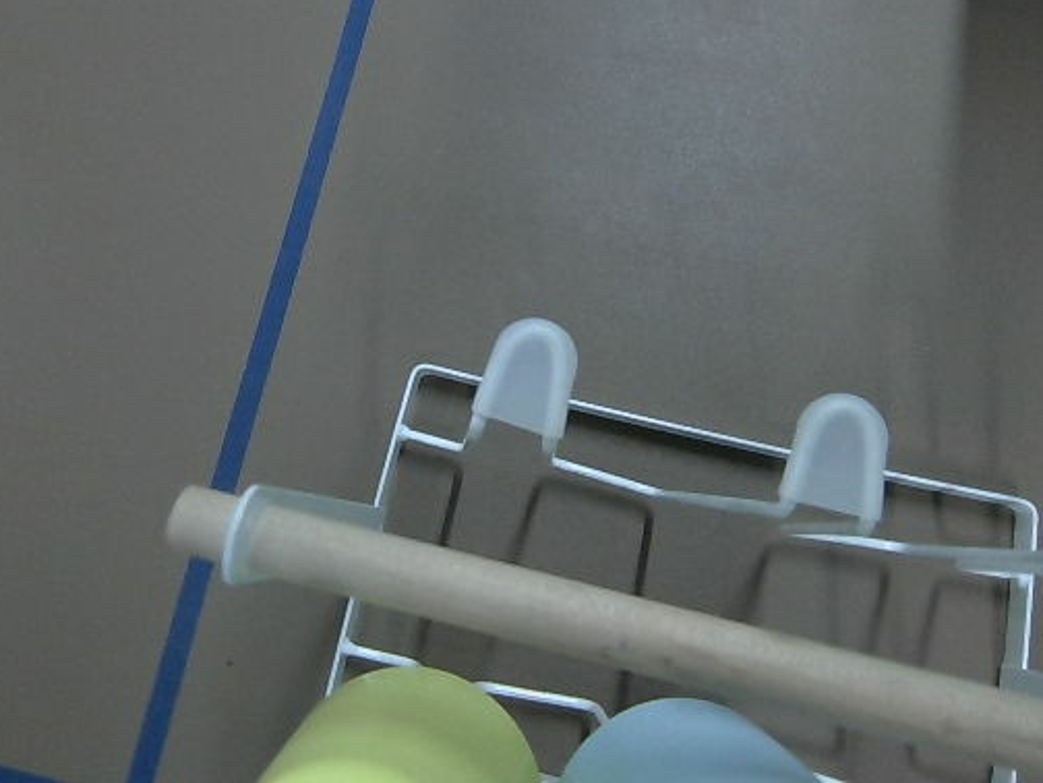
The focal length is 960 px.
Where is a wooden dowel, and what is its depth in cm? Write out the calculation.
Location: (572, 618)
Edge pixels: (690, 686), (707, 616)
Size in the image = √((707 - 690)² + (686 - 616)²) = 72 px
Actual size ≈ 1.3 cm
Distance from the camera = focal length × actual size / size in the image = 960 × 1.3 / 72 = 17.3 cm
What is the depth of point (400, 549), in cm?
18.9
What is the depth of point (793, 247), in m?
0.377
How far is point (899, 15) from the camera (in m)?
0.400
